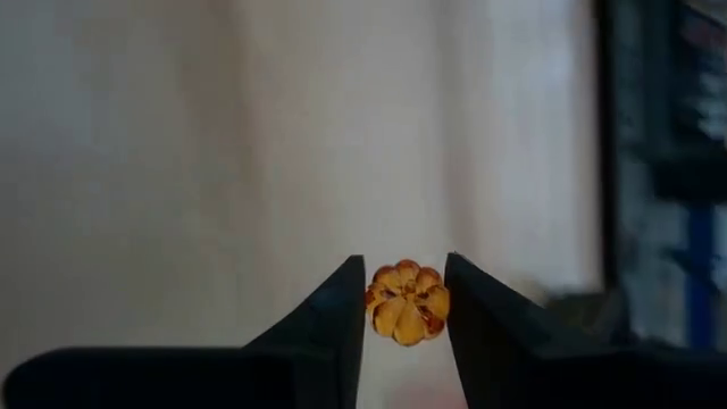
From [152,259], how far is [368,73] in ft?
0.385

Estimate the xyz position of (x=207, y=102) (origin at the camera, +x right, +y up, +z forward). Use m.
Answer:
(-0.052, 0.035, 0.123)

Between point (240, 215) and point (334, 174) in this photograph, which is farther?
point (334, 174)

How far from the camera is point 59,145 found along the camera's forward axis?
9.7 cm

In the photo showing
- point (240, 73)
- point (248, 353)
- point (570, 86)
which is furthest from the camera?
point (570, 86)

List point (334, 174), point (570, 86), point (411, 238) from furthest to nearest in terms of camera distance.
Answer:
1. point (570, 86)
2. point (411, 238)
3. point (334, 174)

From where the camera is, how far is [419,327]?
0.314 feet

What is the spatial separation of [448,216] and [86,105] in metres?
0.171

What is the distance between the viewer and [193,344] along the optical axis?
0.122 metres

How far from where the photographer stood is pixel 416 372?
0.198 metres

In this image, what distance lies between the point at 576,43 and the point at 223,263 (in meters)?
0.368

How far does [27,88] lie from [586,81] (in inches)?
16.41

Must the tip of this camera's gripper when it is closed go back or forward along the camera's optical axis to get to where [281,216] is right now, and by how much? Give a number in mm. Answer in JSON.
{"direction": "forward", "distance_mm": 33}

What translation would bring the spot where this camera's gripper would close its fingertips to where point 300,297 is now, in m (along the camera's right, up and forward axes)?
(-0.037, -0.018, 0.040)

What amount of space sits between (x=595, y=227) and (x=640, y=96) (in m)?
0.141

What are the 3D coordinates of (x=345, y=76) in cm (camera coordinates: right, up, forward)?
(-0.8, 5.7, 16.1)

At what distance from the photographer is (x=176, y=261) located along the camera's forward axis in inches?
4.64

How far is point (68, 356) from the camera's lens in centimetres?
3.6

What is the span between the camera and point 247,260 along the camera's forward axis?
13.4 centimetres

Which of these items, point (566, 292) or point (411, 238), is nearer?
point (411, 238)

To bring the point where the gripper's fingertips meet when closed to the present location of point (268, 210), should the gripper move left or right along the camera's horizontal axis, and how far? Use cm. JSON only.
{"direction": "left", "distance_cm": 4.7}

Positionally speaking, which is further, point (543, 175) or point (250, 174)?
point (543, 175)

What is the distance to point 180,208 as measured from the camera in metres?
0.118

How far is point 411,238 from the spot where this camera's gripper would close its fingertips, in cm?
8.5

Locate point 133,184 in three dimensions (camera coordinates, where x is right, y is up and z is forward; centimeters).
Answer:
(-6.9, 0.7, 10.9)

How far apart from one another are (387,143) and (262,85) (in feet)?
0.220

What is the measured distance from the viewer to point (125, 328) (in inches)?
4.28
